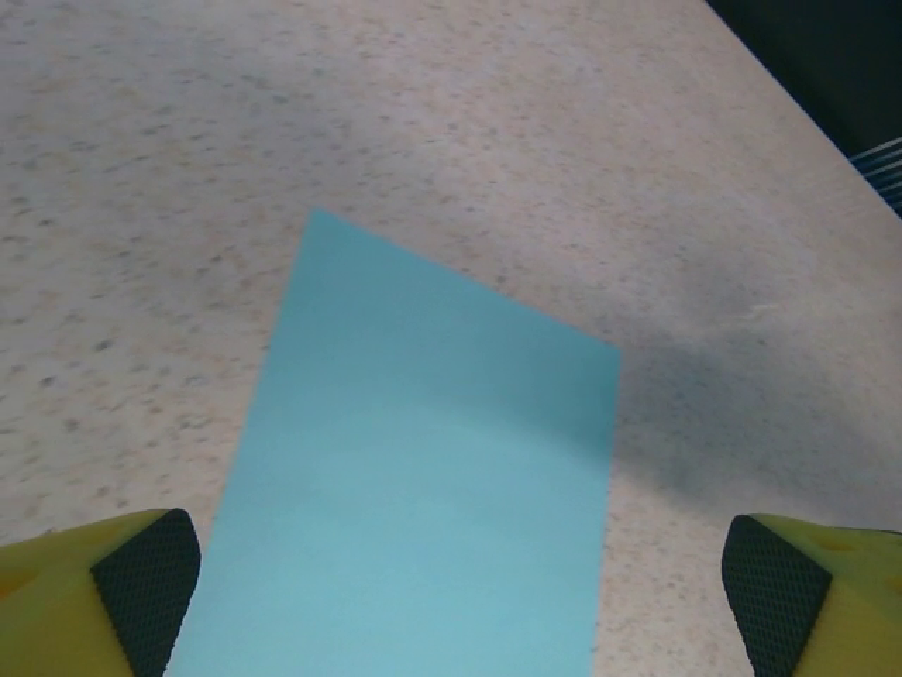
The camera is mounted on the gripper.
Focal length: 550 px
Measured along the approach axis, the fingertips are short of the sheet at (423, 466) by 12.1 centimeters.
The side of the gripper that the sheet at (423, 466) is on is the left.
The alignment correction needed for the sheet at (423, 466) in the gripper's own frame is 1.6 centimeters to the left and 8.7 centimeters down.
